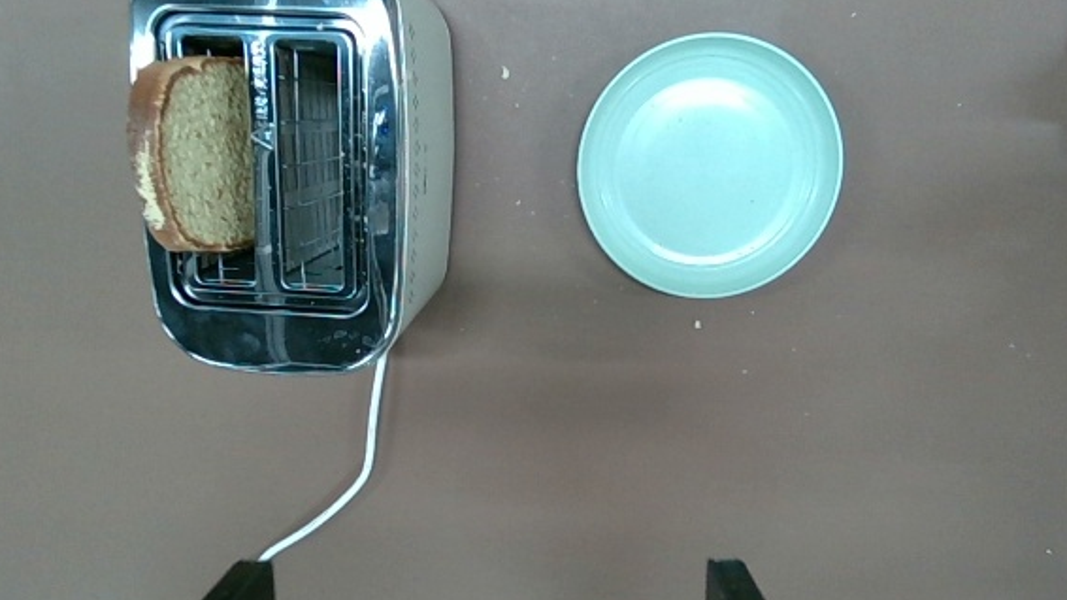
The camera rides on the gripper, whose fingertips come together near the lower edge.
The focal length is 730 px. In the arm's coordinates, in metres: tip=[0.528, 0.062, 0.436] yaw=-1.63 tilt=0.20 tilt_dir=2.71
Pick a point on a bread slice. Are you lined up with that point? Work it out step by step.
Bread slice: at (187, 110)
Going straight down, the gripper lands at: (565, 227)
Offset right in the image ≈ -0.187 m
Offset up in the image ≈ 0.101 m
Image right, in the arm's axes = (cos(yaw), sin(yaw)) = (cos(-1.63), sin(-1.63)) = (-0.059, -0.998)
Image up, in the arm's axes = (-sin(yaw), cos(yaw)) = (0.998, -0.059)
Move = offset right × image right + offset up × image up = -0.187 × (-0.059, -0.998) + 0.101 × (0.998, -0.059) = (0.112, 0.181) m
Goal = tip + move = (0.528, 0.062) + (0.112, 0.181) = (0.640, 0.243) m
Distance to move = √(0.112² + 0.181²) = 0.213 m
Lined up (within 0.02 m)? 0.213 ≥ 0.02, so no
